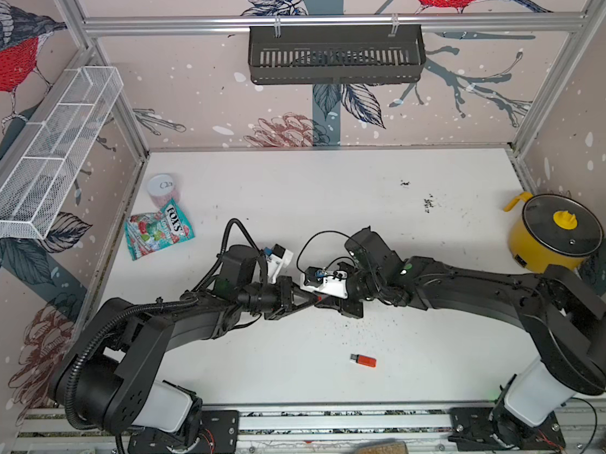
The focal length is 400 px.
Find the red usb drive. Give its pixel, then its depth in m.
(358, 359), 0.830 m
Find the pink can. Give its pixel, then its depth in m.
(161, 188), 1.071 m
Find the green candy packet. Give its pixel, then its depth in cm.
(145, 233), 99.4 cm
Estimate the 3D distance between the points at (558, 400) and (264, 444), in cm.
50.5
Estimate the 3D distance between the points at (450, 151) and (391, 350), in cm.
66.9
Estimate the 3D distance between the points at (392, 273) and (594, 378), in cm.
31.4
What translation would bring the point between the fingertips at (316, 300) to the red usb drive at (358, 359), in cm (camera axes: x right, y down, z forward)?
9.0, 12.0, -1.1
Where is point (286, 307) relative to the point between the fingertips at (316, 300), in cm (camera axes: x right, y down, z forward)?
-5.8, -1.3, -8.7
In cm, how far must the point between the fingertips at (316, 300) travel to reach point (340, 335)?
10.6
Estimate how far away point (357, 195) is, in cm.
112.4
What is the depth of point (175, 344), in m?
0.547
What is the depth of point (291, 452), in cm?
73.1
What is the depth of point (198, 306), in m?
0.614
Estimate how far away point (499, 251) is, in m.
0.997
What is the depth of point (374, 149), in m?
1.268
